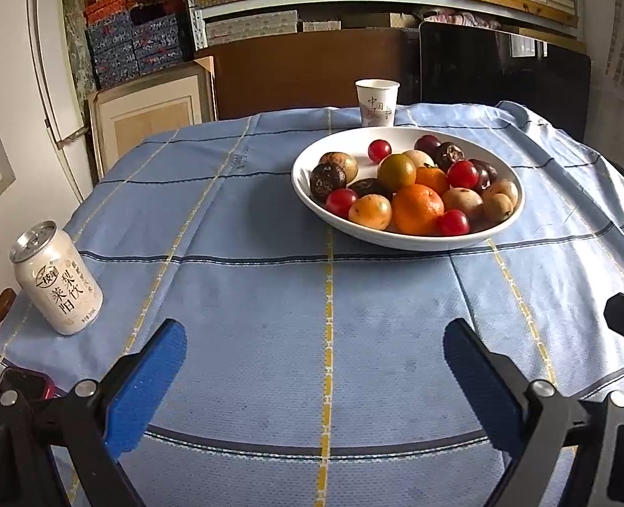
the dark screen at column 504, row 71 depth from viewpoint (cm)	100.9
the white bowl at column 466, row 147 camera distance (cm)	37.4
the paper cup at column 377, row 102 distance from viewpoint (cm)	45.7
pixel column 335, row 487 range from camera (cm)	14.0
the cream drink can at column 57, row 284 → the dark screen at column 504, row 71 length (cm)	154.4
estimated 3D distance, the paper cup at column 377, row 102 to the white bowl at column 466, row 147 (cm)	16.7
